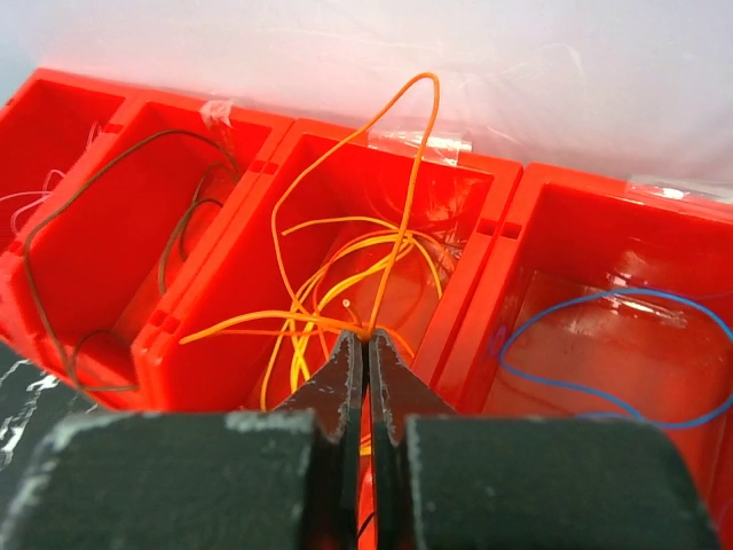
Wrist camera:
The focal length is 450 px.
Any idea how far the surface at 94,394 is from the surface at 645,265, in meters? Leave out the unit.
0.284

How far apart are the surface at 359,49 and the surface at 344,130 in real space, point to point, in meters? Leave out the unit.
0.040

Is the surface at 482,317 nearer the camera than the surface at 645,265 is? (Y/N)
Y

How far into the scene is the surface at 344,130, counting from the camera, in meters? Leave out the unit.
0.225

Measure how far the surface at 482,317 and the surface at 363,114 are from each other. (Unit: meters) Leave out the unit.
0.128

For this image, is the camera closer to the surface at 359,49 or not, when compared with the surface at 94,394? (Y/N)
Y

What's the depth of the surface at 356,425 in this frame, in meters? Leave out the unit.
0.075

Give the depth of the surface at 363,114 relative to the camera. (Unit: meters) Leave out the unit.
0.231

